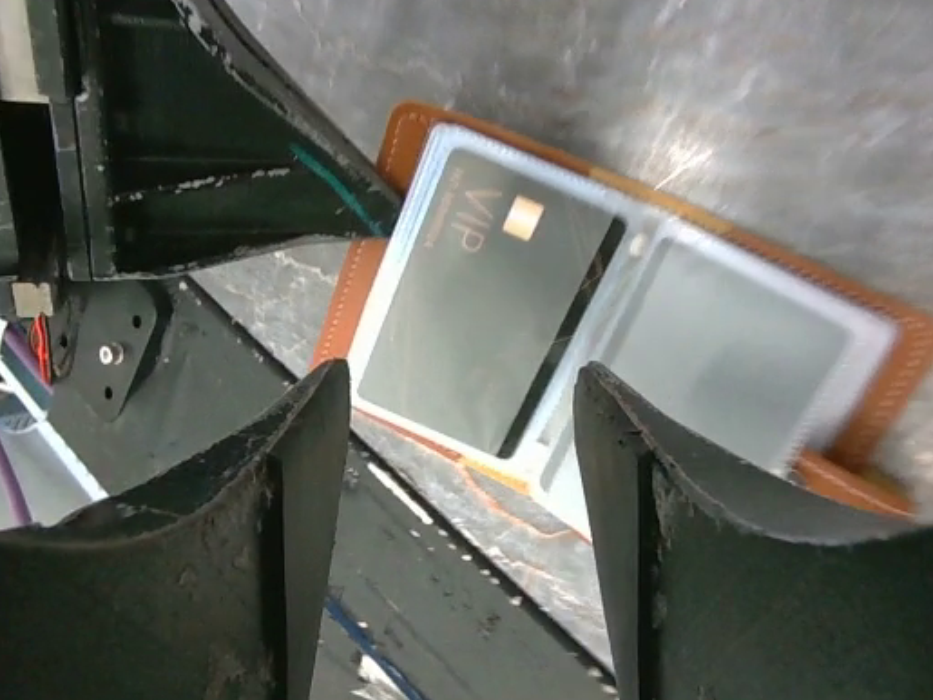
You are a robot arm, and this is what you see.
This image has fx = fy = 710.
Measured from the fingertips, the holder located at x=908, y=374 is 12 centimeters away.
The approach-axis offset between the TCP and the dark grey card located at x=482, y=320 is 4 centimeters.
